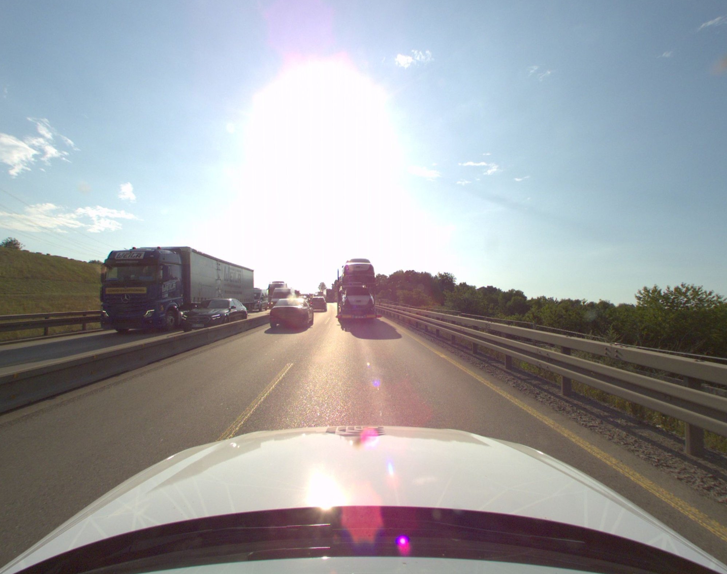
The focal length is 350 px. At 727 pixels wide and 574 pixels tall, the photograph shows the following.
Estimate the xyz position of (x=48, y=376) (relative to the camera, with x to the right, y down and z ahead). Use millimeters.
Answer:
(-4884, 1367, 5220)

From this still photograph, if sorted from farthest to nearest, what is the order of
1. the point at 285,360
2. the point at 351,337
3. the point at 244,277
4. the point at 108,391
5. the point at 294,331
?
the point at 244,277, the point at 294,331, the point at 351,337, the point at 285,360, the point at 108,391

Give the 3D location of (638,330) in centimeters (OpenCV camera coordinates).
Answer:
(2575, 403, 3429)

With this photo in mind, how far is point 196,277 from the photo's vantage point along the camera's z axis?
60.3 ft

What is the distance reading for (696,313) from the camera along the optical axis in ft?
109

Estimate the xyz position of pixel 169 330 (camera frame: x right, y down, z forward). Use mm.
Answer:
(-8681, 1918, 15339)

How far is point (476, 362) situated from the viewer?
26.5ft

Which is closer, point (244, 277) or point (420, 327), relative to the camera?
point (420, 327)

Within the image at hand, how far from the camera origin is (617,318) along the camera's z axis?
3261 cm

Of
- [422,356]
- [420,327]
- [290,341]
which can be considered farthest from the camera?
[420,327]

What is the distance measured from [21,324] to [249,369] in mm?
10860

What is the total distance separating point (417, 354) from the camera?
9082 millimetres

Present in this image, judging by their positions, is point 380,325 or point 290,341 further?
point 380,325

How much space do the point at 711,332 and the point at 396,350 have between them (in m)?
35.1

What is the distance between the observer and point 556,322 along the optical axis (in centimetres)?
3540

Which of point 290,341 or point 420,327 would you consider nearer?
point 290,341

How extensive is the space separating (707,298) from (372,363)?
139ft

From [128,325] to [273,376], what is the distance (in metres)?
11.0

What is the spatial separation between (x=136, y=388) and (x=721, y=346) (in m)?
41.0

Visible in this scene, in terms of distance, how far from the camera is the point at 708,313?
34.8m

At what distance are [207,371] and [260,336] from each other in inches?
249

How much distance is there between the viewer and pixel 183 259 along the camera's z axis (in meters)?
17.5

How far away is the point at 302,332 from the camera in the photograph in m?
15.3
